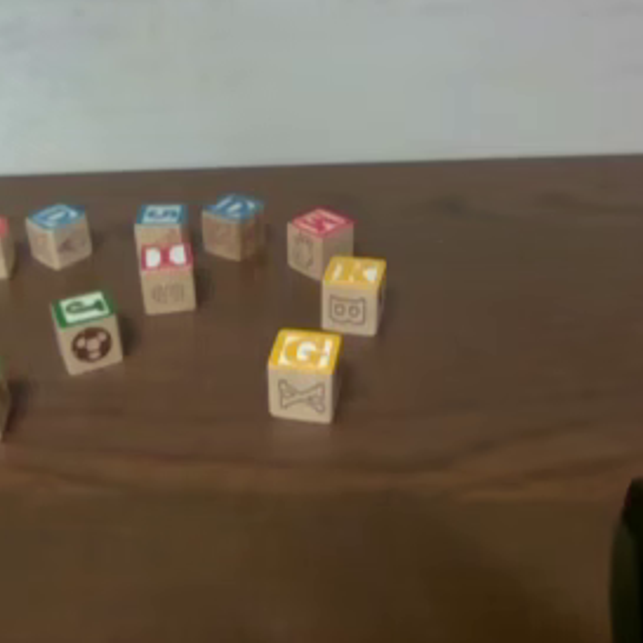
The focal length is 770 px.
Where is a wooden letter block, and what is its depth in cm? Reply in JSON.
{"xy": [307, 349], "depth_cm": 35.1}
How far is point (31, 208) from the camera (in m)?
0.58
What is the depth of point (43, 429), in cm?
36.5
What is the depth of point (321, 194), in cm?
56.6
